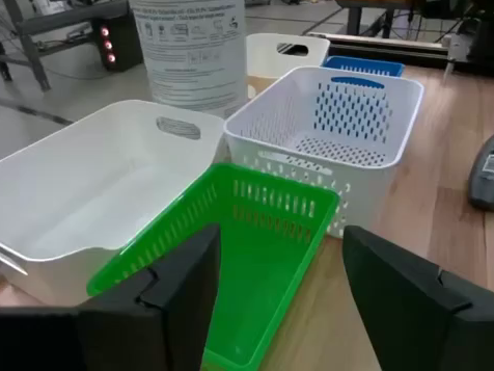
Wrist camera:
(1) Sorting the image centre and the solid white bin at pixel (x=52, y=208) by x ascending, which comes first, the object or the centre? Format: JSON
Solution: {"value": "the object"}
(2) Suppose someone pokes the solid white bin at pixel (x=52, y=208) so it slides left in the picture; does it go away from the centre or toward the centre of the frame? Format: JSON
Solution: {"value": "away from the centre"}
